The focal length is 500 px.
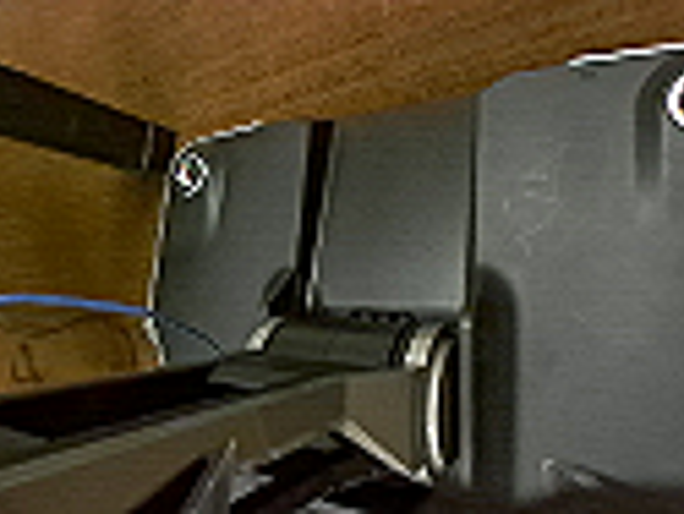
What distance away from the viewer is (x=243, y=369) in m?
0.327

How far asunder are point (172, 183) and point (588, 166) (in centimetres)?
49.7

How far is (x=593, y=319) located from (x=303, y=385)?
26.2 centimetres

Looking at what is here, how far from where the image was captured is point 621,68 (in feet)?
1.390

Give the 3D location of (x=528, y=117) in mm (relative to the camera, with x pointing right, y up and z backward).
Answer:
(167, 126, -455)

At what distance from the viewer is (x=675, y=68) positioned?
1.325ft

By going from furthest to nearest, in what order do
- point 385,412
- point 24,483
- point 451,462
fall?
point 451,462, point 385,412, point 24,483

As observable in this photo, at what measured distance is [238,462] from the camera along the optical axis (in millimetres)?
217

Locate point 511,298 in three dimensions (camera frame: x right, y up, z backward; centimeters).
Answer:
(14.5, -3.5, -43.1)

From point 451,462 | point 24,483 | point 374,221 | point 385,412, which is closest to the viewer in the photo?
point 24,483

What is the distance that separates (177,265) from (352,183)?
255mm

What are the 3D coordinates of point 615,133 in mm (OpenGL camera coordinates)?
(226, 102, -421)

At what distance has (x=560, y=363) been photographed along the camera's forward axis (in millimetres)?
411

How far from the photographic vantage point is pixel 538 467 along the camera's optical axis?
40.4 cm

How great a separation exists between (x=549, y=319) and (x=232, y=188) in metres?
0.391

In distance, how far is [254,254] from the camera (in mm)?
578

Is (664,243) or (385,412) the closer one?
(385,412)

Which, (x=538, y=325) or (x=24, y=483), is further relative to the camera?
(x=538, y=325)

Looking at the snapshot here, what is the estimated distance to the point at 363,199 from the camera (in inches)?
22.39

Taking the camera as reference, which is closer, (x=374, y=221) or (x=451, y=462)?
(x=451, y=462)

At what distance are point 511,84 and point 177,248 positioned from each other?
440 mm

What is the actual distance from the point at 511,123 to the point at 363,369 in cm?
27.1

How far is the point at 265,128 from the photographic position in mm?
608
